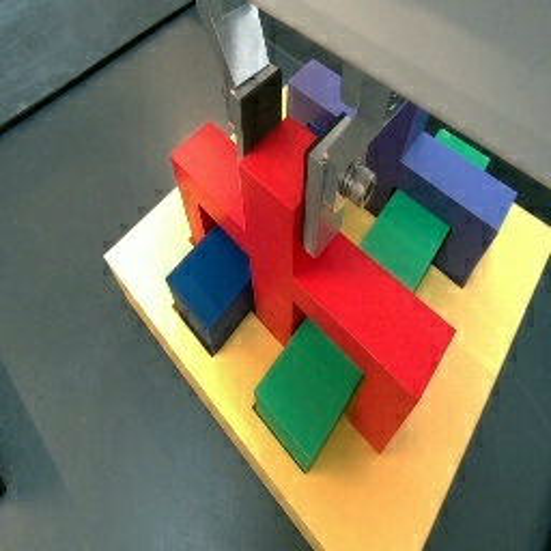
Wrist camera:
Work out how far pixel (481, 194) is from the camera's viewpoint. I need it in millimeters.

Pixel (481, 194) has a depth from the camera of 196 millimeters.

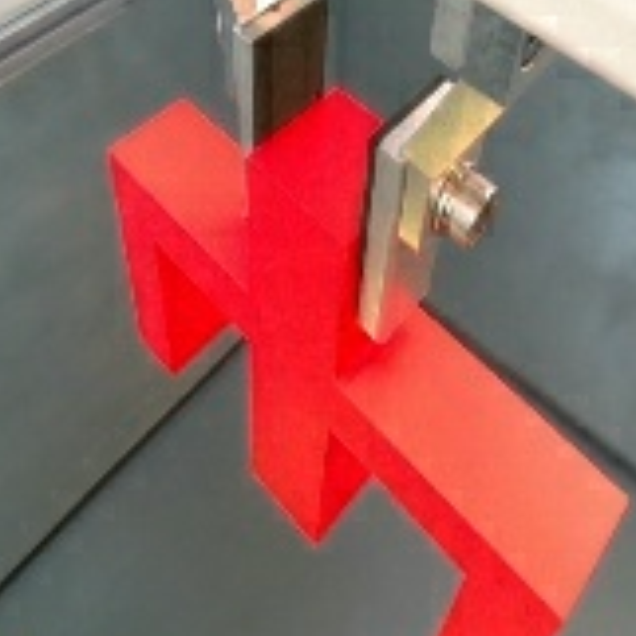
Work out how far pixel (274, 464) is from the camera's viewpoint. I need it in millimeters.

Pixel (274, 464) has a depth from the camera of 201 millimeters.

